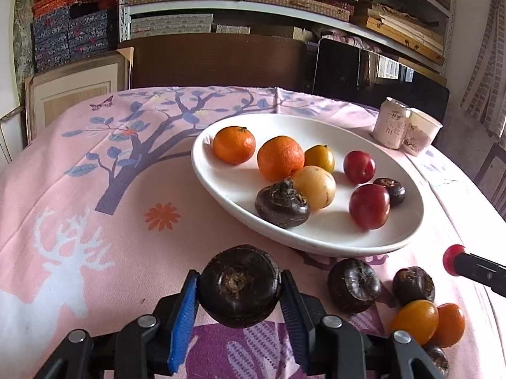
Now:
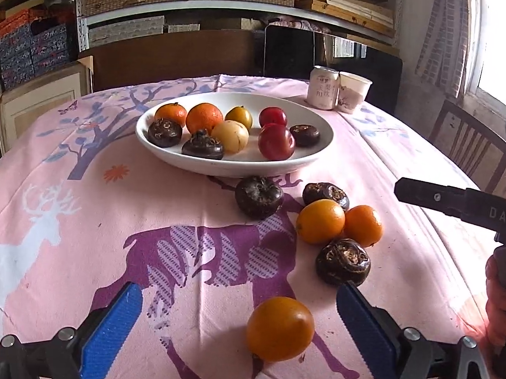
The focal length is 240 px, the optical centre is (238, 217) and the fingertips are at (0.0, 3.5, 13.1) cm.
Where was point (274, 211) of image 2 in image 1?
[369, 306]
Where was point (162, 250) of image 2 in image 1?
[234, 356]
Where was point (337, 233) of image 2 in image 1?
[429, 339]
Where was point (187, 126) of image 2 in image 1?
[259, 164]
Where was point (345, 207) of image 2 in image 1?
[433, 300]
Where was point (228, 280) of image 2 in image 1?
out of view
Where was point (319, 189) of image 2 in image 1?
[415, 279]
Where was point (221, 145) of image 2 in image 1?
[306, 203]
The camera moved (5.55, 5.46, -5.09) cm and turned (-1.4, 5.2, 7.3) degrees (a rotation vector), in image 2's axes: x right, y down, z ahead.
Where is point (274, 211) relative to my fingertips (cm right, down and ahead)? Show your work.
Match in image 1: (369, 306)
Lens distortion: too large to triangulate
Depth by eye ≈ 20.3 cm
Right of the camera = (x − centre x) × depth / focal length = (274 − 238) × 20.3 / 240 = 3.0 cm
Down from the camera = (y − centre y) × depth / focal length = (211 − 217) × 20.3 / 240 = -0.5 cm
Offset = (right, down, depth) − fingertips = (3.0, -0.5, 20.3) − (0.0, 3.5, 13.1) = (3.0, -4.0, 7.2) cm
Between the fingers? no
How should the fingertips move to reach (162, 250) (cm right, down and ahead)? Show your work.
Match in image 1: (234, 356)
Lens distortion: too large to triangulate
Depth by eye ≈ 17.9 cm
Right of the camera ≈ -5.9 cm
Down from the camera ≈ 2.5 cm
Offset = (right, down, depth) − fingertips = (-5.9, 2.5, 17.9) − (0.0, 3.5, 13.1) = (-5.9, -1.0, 4.8) cm
Between the fingers? no
